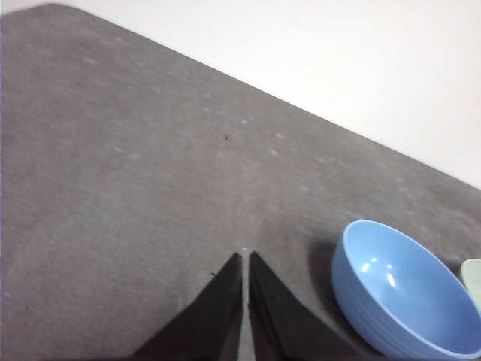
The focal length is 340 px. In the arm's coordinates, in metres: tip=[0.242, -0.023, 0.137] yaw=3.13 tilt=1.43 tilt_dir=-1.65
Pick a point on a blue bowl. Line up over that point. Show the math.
Blue bowl: at (406, 294)
Where the gripper would land: below the image
Offset right in the image ~ 0.214 m
Offset up in the image ~ 0.142 m
Image right, in the arm's axes = (cos(yaw), sin(yaw)) = (cos(3.13), sin(3.13)) = (-1.000, 0.012)
Image up, in the arm's axes = (-sin(yaw), cos(yaw)) = (-0.012, -1.000)
Move = offset right * image right + offset up * image up = 0.214 * (-1.000, 0.012) + 0.142 * (-0.012, -1.000) = (-0.216, -0.139) m
Target = tip + move = (0.242, -0.023) + (-0.216, -0.139) = (0.026, -0.162) m
Distance to move = sqrt((-0.216)**2 + (-0.139)**2) = 0.257 m
Lined up to begin with (within 0.02 m)? 0.257 >= 0.02, so no
